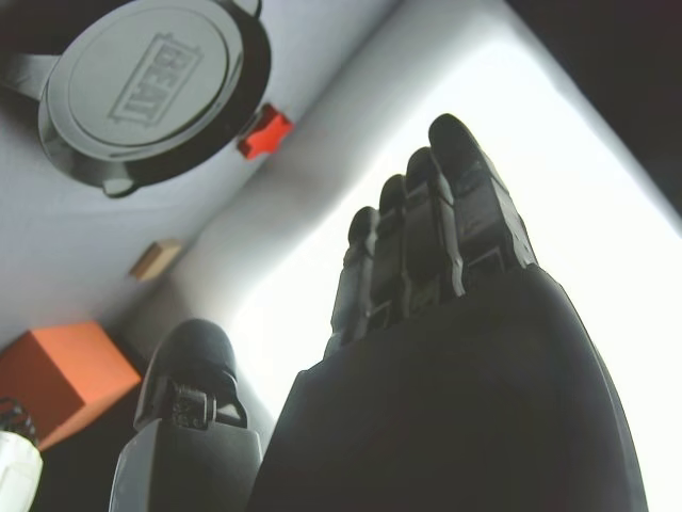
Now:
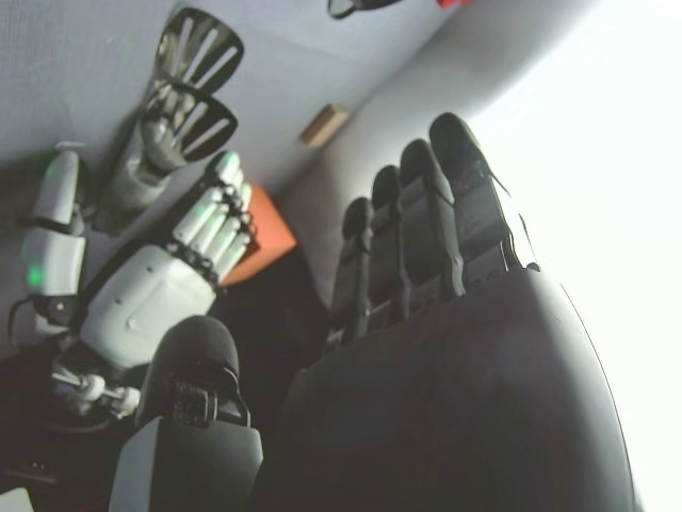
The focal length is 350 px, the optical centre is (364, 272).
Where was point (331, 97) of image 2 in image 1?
[157, 235]
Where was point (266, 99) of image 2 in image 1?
[68, 258]
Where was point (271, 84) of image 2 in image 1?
[69, 246]
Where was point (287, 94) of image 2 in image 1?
[94, 248]
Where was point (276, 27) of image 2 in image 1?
[54, 207]
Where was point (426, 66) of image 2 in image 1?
[254, 198]
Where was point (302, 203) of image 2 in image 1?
[151, 326]
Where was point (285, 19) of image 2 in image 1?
[63, 199]
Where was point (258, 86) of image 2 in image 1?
[52, 252]
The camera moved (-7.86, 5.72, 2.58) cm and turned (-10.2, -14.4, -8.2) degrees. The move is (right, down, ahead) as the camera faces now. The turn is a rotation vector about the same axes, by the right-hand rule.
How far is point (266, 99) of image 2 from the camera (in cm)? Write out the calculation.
Same point in image 1: (68, 258)
Lens distortion: small
Corrected for the turn = (68, 258) rotated by (10.2, 14.4, 8.2) degrees = (197, 170)
Parallax in y = 170 - 99 = 71 px
Pixels from centre = 170 - 272 = -102 px
Depth = (focal length * move down - pixels from centre * move ahead) / parallax = (350 * 5.72 - (-102) * 2.58) / 71 = (2002 - (-263.16)) / 71 = 2265.16 / 71 = 31.9 cm
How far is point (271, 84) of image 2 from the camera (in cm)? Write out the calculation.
Same point in image 1: (69, 246)
Lens distortion: small
Corrected for the turn = (69, 246) rotated by (10.2, 14.4, 8.2) degrees = (198, 159)
Parallax in y = 159 - 84 = 75 px
Pixels from centre = 159 - 272 = -113 px
Depth = (focal length * move down - pixels from centre * move ahead) / parallax = (350 * 5.72 - (-113) * 2.58) / 75 = (2002 - (-291.54)) / 75 = 2293.54 / 75 = 30.6 cm
